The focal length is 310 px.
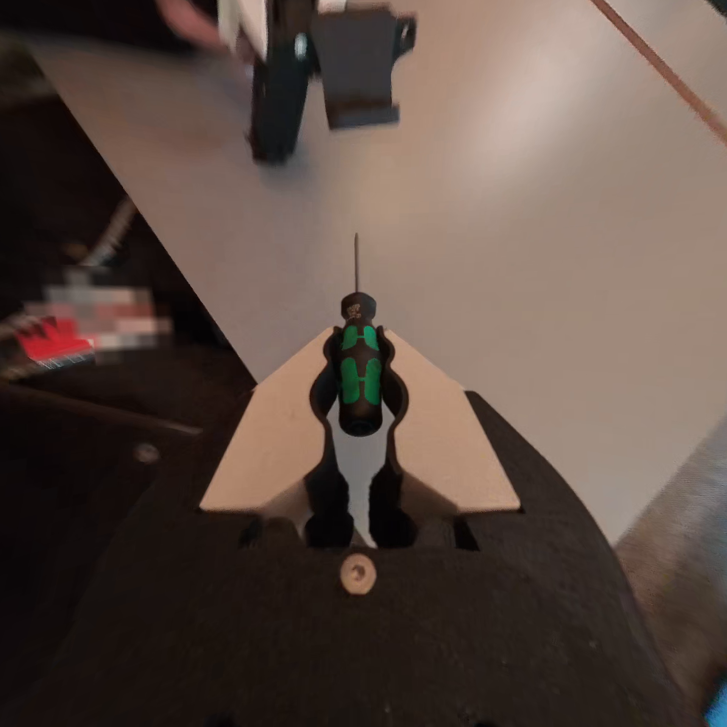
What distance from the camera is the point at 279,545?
56 mm

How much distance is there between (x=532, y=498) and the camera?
0.213ft

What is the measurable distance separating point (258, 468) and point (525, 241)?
1.009 feet

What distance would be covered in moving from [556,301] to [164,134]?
0.365 metres

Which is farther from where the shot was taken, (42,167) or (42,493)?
(42,167)

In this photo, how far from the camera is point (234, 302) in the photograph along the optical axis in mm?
231

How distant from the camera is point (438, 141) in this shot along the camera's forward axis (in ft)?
0.965

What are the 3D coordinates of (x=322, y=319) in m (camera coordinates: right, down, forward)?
(-0.032, -0.034, 0.239)

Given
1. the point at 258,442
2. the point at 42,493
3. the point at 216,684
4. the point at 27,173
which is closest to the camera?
the point at 216,684

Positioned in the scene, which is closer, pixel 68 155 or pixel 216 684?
pixel 216 684

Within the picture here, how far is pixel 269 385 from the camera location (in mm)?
98

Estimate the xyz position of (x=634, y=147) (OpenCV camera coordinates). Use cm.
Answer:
(29.3, -23.4, 33.0)

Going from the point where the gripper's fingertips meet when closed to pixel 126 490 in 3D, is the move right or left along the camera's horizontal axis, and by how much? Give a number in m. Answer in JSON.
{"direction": "left", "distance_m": 0.135}

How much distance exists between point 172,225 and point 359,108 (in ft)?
0.562

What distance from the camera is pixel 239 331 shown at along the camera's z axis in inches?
8.94

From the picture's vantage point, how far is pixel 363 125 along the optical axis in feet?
0.517

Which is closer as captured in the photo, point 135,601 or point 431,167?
point 135,601

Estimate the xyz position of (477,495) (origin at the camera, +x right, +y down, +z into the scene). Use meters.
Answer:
(0.024, 0.028, 0.065)

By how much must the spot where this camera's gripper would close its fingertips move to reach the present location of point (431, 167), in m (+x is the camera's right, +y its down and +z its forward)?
(0.064, -0.169, 0.134)

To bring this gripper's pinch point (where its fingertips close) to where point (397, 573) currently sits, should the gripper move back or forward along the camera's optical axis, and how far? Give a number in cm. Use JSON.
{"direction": "back", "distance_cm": 10.3}

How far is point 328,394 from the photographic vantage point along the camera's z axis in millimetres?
104

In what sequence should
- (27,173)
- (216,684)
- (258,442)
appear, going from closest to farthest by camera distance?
(216,684) → (258,442) → (27,173)

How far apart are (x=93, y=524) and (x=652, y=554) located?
1482 mm

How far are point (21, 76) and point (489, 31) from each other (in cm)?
45.2

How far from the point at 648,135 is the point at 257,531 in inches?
20.50

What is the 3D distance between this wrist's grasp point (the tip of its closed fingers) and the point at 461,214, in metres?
0.198

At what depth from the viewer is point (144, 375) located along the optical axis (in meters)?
0.216
